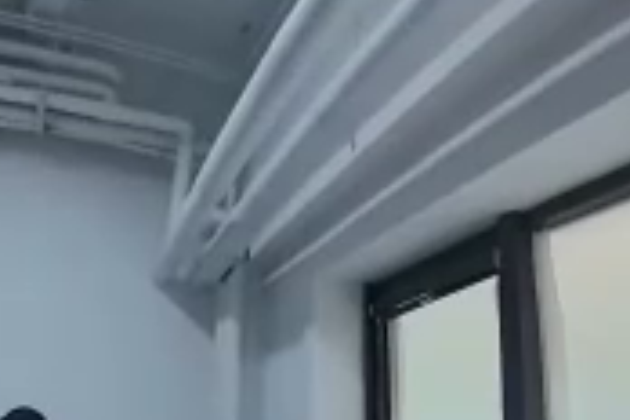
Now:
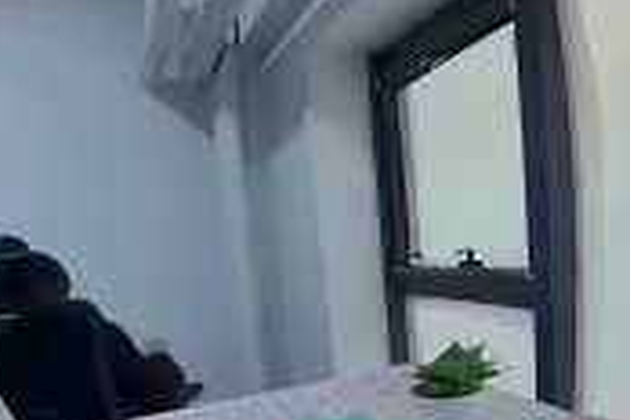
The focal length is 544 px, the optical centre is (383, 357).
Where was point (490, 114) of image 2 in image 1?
[472, 351]
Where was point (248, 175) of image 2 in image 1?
[243, 376]
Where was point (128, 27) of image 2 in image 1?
[149, 226]
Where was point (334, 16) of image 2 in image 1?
[343, 252]
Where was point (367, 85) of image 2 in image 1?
[362, 310]
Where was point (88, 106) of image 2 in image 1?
[102, 292]
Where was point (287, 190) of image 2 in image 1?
[279, 394]
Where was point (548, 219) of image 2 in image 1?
out of view
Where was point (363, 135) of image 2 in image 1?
[356, 355]
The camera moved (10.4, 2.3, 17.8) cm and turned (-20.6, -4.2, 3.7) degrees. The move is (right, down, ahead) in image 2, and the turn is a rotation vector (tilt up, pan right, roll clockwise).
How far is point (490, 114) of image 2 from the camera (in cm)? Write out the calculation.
In image 1: (472, 351)
Lens distortion: too large to triangulate
Estimated depth: about 156.9 cm
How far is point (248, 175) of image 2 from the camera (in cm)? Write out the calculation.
In image 1: (243, 376)
Lens distortion: too large to triangulate
Estimated depth: about 260.1 cm
